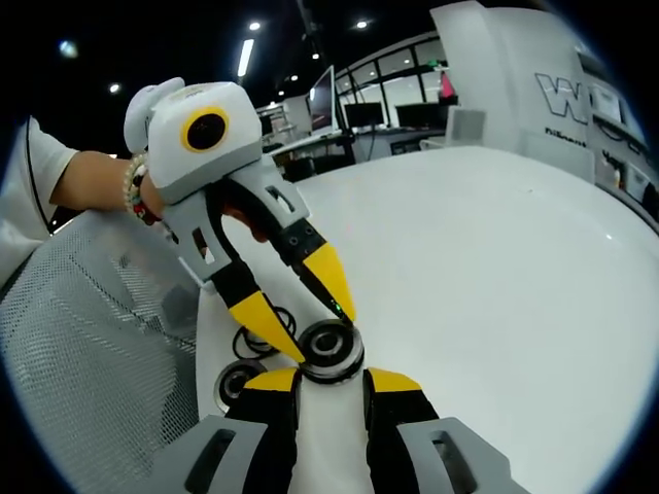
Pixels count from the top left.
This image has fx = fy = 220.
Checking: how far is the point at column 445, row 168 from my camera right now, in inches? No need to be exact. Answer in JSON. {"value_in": 18}
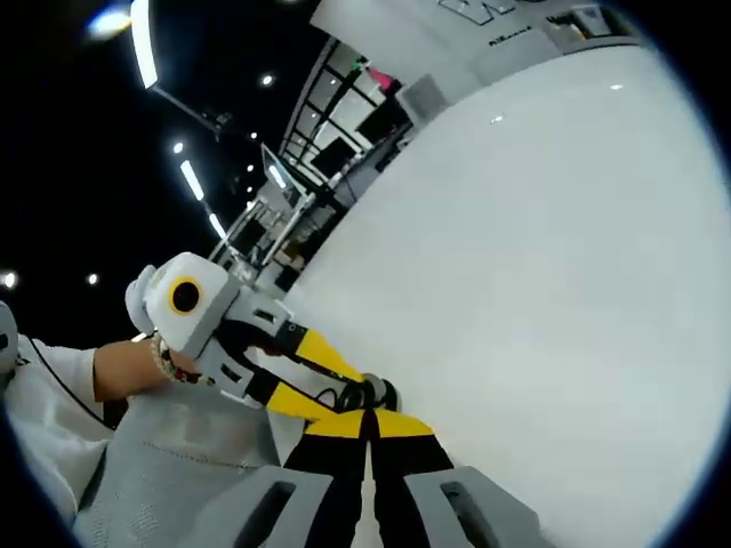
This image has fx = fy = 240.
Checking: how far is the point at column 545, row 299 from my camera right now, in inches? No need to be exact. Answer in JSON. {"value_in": 4}
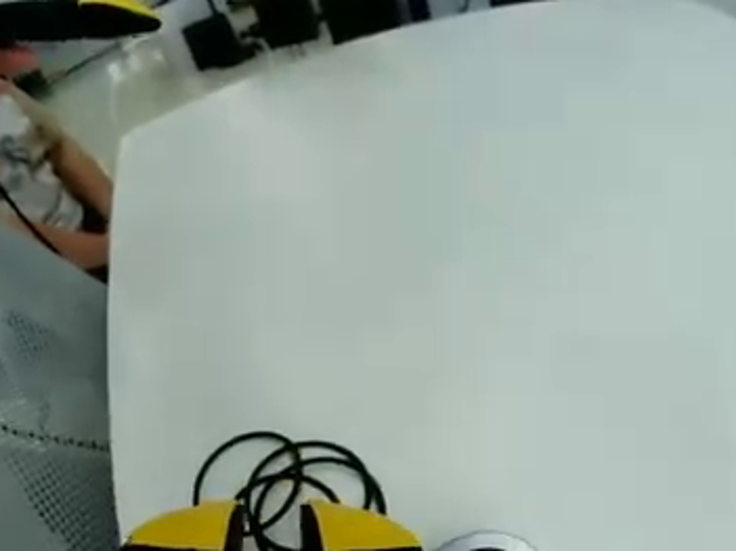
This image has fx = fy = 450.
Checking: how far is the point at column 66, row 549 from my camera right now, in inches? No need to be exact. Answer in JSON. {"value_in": 5}
